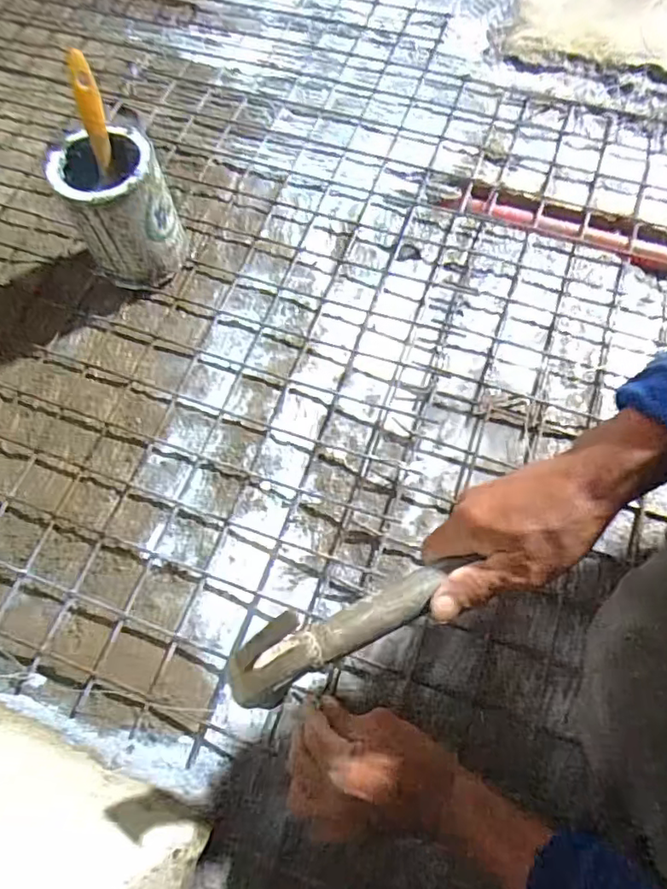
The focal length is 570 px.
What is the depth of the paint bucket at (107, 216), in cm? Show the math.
Edge pixels: (70, 130), (163, 287)
Physical size ~ 19.7 cm
Size in pixels = sqrt((163 - 70)**2 + (287 - 130)**2) = 182 px
Distance from the camera = focal length * physical size / size in pixels = 570 * 19.7 / 182 = 61.7 cm
